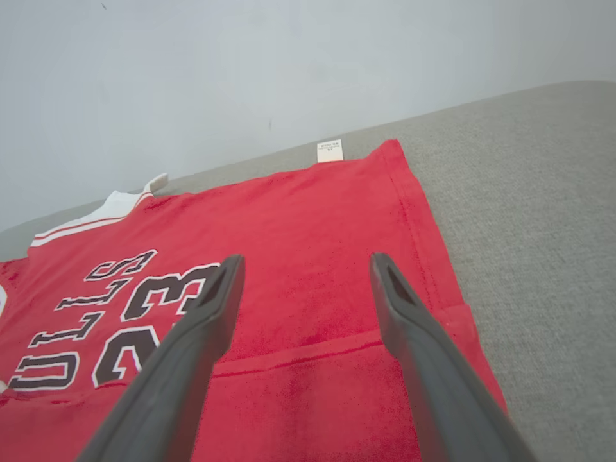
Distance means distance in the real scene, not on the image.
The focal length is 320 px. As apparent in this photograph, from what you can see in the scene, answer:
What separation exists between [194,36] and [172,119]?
0.478 ft

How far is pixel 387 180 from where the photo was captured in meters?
0.264

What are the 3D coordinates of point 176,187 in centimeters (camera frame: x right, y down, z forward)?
(-16.9, -5.6, 41.7)

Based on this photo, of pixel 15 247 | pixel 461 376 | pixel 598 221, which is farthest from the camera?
pixel 15 247

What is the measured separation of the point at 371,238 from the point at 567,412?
137 millimetres

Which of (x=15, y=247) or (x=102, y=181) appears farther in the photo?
(x=102, y=181)

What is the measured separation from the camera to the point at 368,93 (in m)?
0.547

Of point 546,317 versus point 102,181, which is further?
point 102,181

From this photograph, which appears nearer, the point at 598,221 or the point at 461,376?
the point at 461,376

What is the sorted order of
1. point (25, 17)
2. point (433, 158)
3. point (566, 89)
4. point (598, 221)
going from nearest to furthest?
1. point (598, 221)
2. point (433, 158)
3. point (566, 89)
4. point (25, 17)

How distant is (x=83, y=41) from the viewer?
53.9 cm

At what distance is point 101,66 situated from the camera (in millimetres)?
558

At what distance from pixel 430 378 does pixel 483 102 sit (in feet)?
1.332

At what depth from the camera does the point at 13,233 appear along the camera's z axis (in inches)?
19.34

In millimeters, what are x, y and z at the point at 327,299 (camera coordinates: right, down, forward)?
(12, 41, 186)

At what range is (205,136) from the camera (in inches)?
24.06

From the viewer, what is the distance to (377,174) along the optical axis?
275 millimetres

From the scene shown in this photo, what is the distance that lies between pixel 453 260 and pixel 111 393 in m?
0.221

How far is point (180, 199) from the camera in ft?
1.094

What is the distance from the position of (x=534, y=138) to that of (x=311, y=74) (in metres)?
0.374

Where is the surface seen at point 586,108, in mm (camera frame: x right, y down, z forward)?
(273, -121, 299)

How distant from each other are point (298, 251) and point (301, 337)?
7.2 centimetres

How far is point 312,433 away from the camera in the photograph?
133 millimetres
